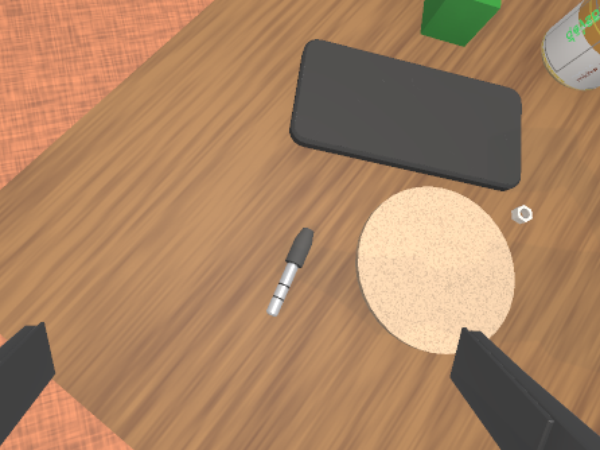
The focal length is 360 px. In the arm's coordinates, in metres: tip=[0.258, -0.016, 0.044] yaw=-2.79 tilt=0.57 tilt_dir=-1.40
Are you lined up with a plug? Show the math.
Plug: pixel (291, 268)
Where the gripper would land: (232, 332)
Gap right in the picture ≈ 0.029 m
Gap up in the picture ≈ 0.034 m
Picture right, in the arm's axes = (cos(yaw), sin(yaw)) = (cos(-2.79), sin(-2.79)) = (-0.939, -0.344)
Picture up, in the arm's axes = (-sin(yaw), cos(yaw)) = (0.344, -0.939)
Move = gap right * picture right + gap up * picture up = 0.029 * (-0.939, -0.344) + 0.034 * (0.344, -0.939) = (-0.016, -0.042) m
Target = tip + move = (0.258, -0.016) + (-0.016, -0.042) = (0.242, -0.058) m
Distance to move = sqrt((-0.016)^2 + (-0.042)^2) = 0.045 m
Lined up (within 0.02 m)? 0.045 >= 0.02, so no
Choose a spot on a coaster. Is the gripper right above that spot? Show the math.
Coaster: pixel (433, 268)
Where the gripper would land: (232, 332)
Gap right in the picture ≈ 0.115 m
Gap up in the picture ≈ 0.037 m
Picture right, in the arm's axes = (cos(yaw), sin(yaw)) = (cos(-2.79), sin(-2.79)) = (-0.939, -0.344)
Picture up, in the arm's axes = (-sin(yaw), cos(yaw)) = (0.344, -0.939)
Move = gap right * picture right + gap up * picture up = 0.115 * (-0.939, -0.344) + 0.037 * (0.344, -0.939) = (-0.095, -0.074) m
Target = tip + move = (0.258, -0.016) + (-0.095, -0.074) = (0.163, -0.090) m
Distance to move = sqrt((-0.095)^2 + (-0.074)^2) = 0.120 m
Lined up (within 0.02 m)? 0.120 >= 0.02, so no
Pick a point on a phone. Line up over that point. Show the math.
Phone: pixel (406, 116)
Where the gripper would land: (232, 332)
Gap right in the picture ≈ 0.102 m
Gap up in the picture ≈ 0.130 m
Picture right, in the arm's axes = (cos(yaw), sin(yaw)) = (cos(-2.79), sin(-2.79)) = (-0.939, -0.344)
Picture up, in the arm's axes = (-sin(yaw), cos(yaw)) = (0.344, -0.939)
Move = gap right * picture right + gap up * picture up = 0.102 * (-0.939, -0.344) + 0.130 * (0.344, -0.939) = (-0.051, -0.157) m
Target = tip + move = (0.258, -0.016) + (-0.051, -0.157) = (0.207, -0.173) m
Distance to move = sqrt((-0.051)^2 + (-0.157)^2) = 0.165 m
Lined up before moving (within 0.02 m)? 0.165 >= 0.02, so no
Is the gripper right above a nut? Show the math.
Nut: pixel (523, 212)
Where the gripper would land: (232, 332)
Gap right in the picture ≈ 0.181 m
Gap up in the picture ≈ 0.074 m
Picture right, in the arm's axes = (cos(yaw), sin(yaw)) = (cos(-2.79), sin(-2.79)) = (-0.939, -0.344)
Picture up, in the arm's axes = (-sin(yaw), cos(yaw)) = (0.344, -0.939)
Move = gap right * picture right + gap up * picture up = 0.181 * (-0.939, -0.344) + 0.074 * (0.344, -0.939) = (-0.145, -0.132) m
Target = tip + move = (0.258, -0.016) + (-0.145, -0.132) = (0.113, -0.148) m
Distance to move = sqrt((-0.145)^2 + (-0.132)^2) = 0.196 m
Lined up (within 0.02 m)? 0.196 >= 0.02, so no
